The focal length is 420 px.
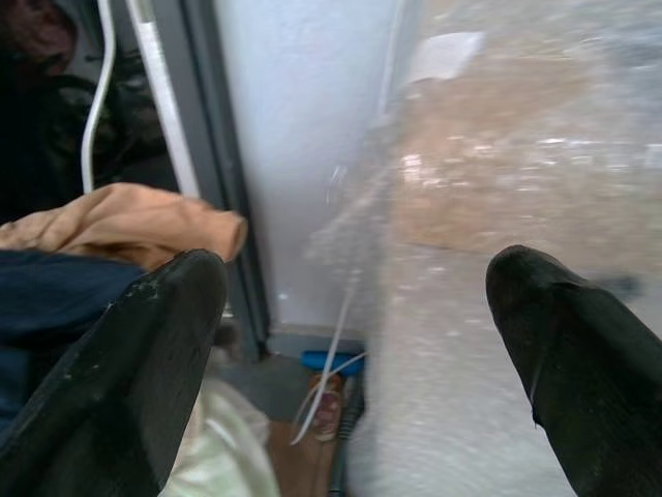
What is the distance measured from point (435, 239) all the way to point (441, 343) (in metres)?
0.061

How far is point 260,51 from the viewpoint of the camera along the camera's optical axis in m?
0.615

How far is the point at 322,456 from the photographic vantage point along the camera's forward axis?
0.832 meters

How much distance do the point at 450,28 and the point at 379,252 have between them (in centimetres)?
11.2

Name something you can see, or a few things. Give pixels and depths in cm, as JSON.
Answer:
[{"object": "tan garment", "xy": [125, 217], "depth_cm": 37.9}]

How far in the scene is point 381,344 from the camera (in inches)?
9.25

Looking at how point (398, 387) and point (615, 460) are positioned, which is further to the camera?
point (398, 387)

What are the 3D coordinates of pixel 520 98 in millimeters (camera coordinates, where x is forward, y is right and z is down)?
(165, 75, -59)

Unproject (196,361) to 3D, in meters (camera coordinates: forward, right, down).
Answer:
(0.084, -0.028, 0.023)

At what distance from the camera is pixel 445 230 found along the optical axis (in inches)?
7.14

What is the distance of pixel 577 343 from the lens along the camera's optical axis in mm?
67

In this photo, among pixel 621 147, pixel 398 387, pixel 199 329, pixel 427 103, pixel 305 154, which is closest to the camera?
pixel 199 329

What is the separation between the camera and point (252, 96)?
0.662 meters

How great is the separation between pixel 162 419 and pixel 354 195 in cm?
14.6

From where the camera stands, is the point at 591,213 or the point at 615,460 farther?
the point at 591,213

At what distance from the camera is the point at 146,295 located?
0.072m

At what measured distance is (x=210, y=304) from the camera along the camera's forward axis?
94 millimetres

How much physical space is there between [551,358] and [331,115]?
24.79 inches
